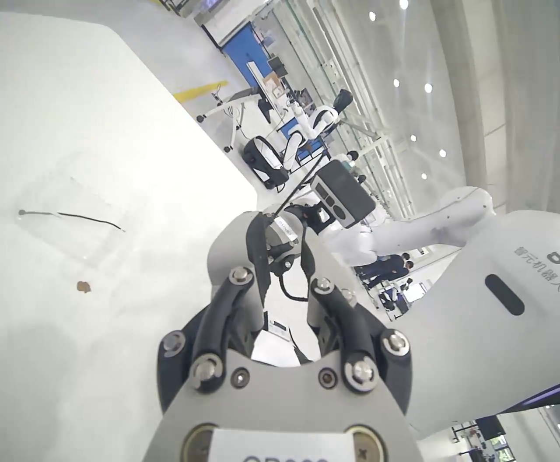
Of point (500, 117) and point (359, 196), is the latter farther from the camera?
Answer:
No
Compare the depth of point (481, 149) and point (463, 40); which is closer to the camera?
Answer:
point (463, 40)
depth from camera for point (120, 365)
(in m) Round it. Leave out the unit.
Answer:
0.2
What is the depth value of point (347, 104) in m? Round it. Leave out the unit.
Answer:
2.6
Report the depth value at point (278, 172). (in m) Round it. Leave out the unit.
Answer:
2.7
